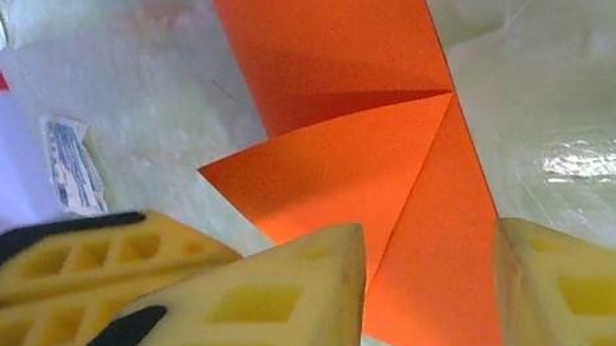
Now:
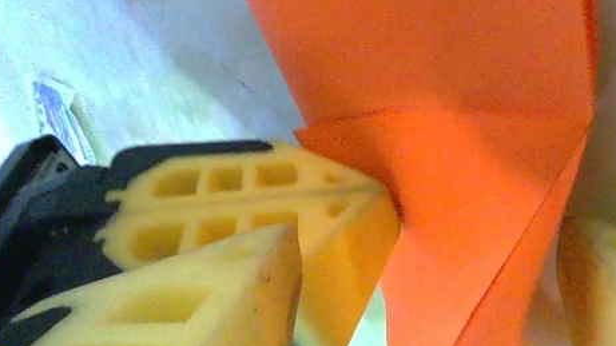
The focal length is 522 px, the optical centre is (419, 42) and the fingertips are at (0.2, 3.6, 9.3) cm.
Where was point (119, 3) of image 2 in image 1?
[132, 42]
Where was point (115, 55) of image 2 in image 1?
[126, 87]
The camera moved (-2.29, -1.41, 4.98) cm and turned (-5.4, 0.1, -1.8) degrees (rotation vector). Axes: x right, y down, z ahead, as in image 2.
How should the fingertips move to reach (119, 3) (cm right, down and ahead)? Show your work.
In image 1: (132, 42)
Lens distortion: small, but there's too little parallax to triangulate reliably
Estimated depth ≈ 22.8 cm
Right of the camera = (x - centre x) · depth / focal length = (119 - 419) · 22.8 / 522 = -13.1 cm
Down from the camera = (y - centre y) · depth / focal length = (3 - 42) · 22.8 / 522 = -1.7 cm
From the fingertips = (right, down, depth) - fingertips = (-13.1, -1.7, 22.8) - (0.2, 3.6, 9.3) = (-13.3, -5.3, 13.5) cm
Between the fingers? no
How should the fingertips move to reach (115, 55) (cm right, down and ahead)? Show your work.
In image 1: (126, 87)
Lens distortion: small
With the camera's turn undone = (126, 87) rotated by (5.4, -0.1, 1.8) degrees = (125, 29)
Disparity in y = 29 - 55 = -26 px
Pixels from centre = 29 - 42 = -13 px
Depth = (focal length · move down - pixels from centre · move ahead) / disparity = (522 · (-1.41) - (-13) · 4.98) / (-26) = (-736.02 - (-64.74)) / (-26) = -671.28 / (-26) = 25.8 cm
Right of the camera ≈ -15.2 cm
Down from the camera ≈ 0.7 cm
From the fingertips = (right, down, depth) - fingertips = (-15.2, 0.7, 25.8) - (0.2, 3.6, 9.3) = (-15.4, -2.9, 16.5) cm
Between the fingers? no
